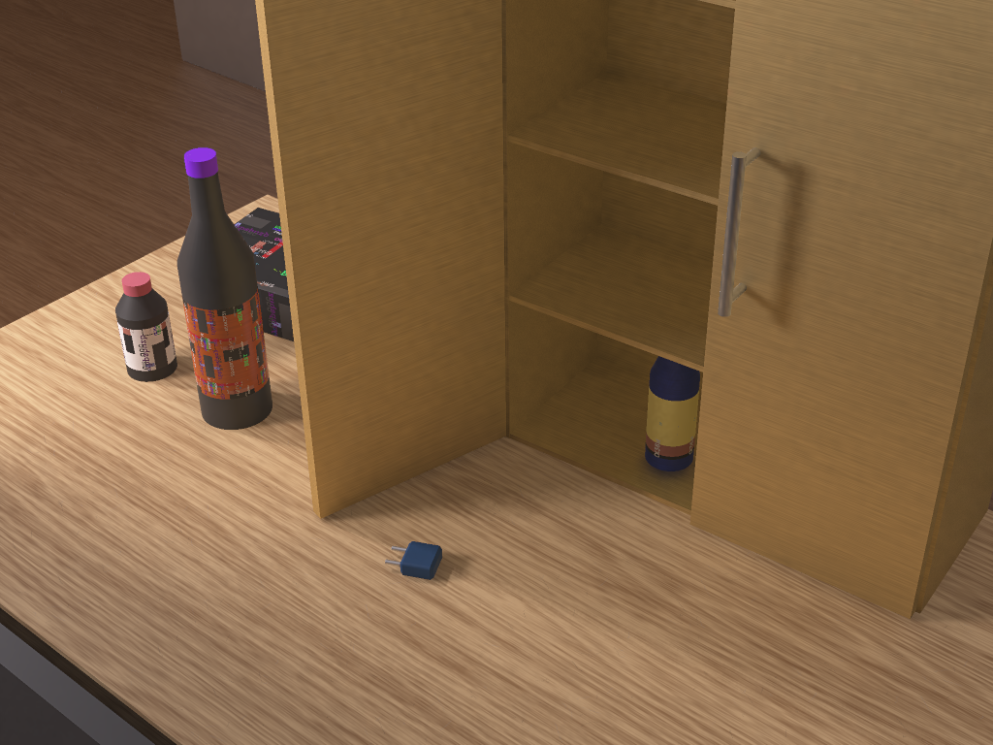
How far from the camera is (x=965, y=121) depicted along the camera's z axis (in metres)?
1.006

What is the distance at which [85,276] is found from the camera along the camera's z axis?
3.003 metres

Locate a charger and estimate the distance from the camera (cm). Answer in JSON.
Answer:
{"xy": [418, 560], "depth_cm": 131.1}

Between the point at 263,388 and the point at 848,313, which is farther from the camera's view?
the point at 263,388

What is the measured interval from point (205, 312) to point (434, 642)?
1.359 ft

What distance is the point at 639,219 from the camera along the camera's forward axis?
4.791 feet

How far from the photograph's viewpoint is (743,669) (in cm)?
121.8

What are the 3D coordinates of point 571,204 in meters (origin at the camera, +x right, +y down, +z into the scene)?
(0.075, -0.168, 1.426)

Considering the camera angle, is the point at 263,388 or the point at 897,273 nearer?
the point at 897,273

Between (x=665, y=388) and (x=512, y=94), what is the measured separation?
318 mm

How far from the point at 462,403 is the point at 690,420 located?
8.91 inches

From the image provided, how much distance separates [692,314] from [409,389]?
279 millimetres

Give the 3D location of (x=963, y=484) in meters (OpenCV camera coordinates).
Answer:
(0.404, 0.097, 1.235)

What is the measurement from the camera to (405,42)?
1175 millimetres

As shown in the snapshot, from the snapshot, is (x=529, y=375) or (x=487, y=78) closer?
(x=487, y=78)

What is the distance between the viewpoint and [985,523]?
4.484ft

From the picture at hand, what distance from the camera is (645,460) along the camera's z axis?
56.75 inches

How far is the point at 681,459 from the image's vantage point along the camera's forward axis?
142.0 cm
